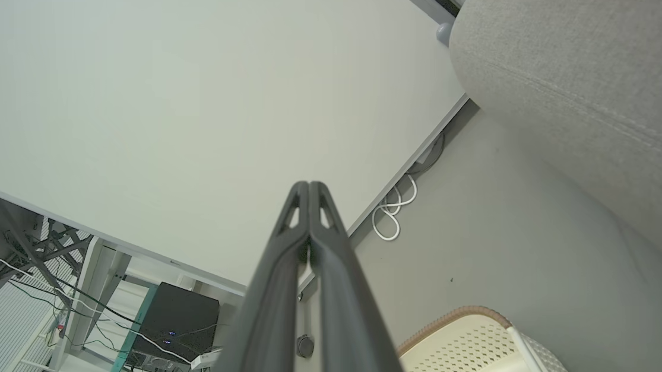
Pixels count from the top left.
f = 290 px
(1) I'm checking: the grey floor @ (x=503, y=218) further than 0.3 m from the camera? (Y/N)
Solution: Y
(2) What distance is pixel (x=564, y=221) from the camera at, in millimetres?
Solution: Pixel (x=564, y=221) sits about 506 mm away.
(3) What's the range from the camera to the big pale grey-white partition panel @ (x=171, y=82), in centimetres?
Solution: Close to 62.6 cm.
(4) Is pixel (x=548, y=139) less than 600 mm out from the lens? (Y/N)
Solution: Y
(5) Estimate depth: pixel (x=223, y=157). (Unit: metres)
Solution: It's about 0.744 m away.
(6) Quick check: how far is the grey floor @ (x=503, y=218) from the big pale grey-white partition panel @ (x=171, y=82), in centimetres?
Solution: My estimate is 77.3 cm.
